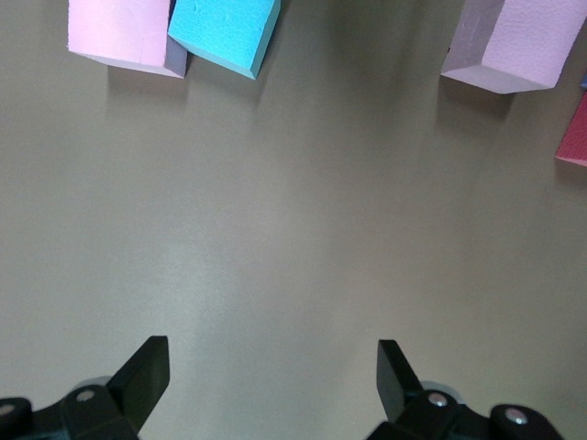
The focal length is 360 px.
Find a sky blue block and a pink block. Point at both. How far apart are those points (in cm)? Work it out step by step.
Sky blue block: at (227, 32), depth ≈ 23.4 cm
Pink block: at (115, 32), depth ≈ 23.2 cm
Difference in the image plane ≈ 7.3 cm
Depth difference = 23.4 − 23.2 = 0.2 cm
Straight-line distance = √(difference in the image plane² + depth difference²) = √(7.3² + 0.2²) = 7.3 cm
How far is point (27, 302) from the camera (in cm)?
34.5
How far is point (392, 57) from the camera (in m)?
0.30
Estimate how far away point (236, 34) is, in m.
0.23
